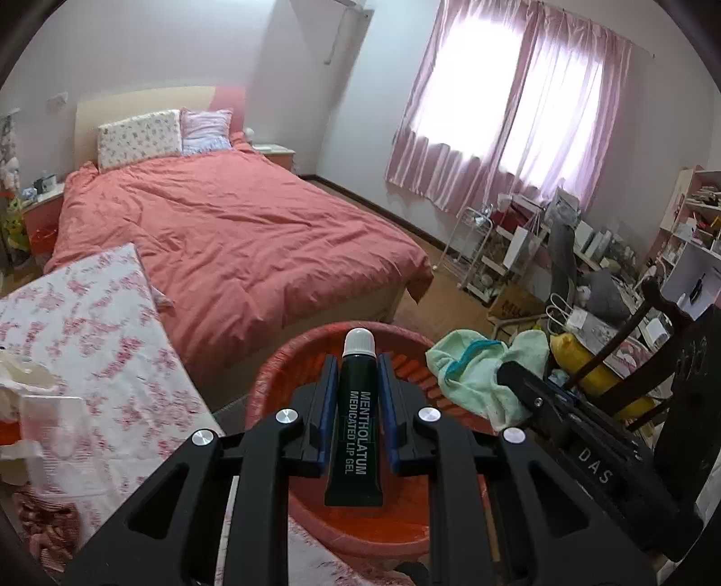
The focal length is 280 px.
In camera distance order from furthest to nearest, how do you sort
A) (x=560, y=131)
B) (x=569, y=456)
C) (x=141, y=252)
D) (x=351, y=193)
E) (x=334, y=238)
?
(x=351, y=193), (x=560, y=131), (x=334, y=238), (x=141, y=252), (x=569, y=456)

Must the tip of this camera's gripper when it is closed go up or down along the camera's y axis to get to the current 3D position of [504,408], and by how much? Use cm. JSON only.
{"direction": "down", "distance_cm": 3.0}

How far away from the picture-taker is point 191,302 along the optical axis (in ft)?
1.933

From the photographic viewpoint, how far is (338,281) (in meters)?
0.844

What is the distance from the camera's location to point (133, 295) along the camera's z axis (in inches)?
10.25

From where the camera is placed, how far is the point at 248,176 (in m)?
1.404

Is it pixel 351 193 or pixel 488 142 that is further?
pixel 351 193

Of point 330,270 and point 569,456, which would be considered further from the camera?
point 330,270

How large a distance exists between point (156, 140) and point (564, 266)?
2.483 meters

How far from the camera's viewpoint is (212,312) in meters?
0.597

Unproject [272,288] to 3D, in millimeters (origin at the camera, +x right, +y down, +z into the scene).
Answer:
(-229, -16, 711)

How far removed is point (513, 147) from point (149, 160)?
2.628 metres

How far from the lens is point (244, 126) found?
2.044 m

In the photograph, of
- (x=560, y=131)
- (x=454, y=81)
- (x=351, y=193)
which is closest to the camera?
(x=560, y=131)

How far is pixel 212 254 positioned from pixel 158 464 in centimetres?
74.8

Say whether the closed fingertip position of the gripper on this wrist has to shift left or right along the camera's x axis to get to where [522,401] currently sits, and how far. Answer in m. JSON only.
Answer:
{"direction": "right", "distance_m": 0.090}

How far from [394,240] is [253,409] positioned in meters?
1.024

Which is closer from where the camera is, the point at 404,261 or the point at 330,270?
the point at 330,270

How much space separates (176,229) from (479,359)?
1.045 m

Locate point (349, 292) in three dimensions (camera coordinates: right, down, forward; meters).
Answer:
(-0.030, -0.008, 0.881)

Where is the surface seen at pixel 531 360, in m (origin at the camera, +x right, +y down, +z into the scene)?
(0.107, 0.041, 0.147)

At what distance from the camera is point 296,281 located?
755 mm

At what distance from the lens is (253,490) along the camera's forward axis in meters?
0.048

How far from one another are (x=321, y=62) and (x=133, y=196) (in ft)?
7.624

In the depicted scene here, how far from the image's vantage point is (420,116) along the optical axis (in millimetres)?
2052

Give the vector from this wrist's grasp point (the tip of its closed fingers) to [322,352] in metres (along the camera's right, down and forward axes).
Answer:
(-0.044, 0.035, 0.203)

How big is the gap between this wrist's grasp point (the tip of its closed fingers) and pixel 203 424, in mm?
160
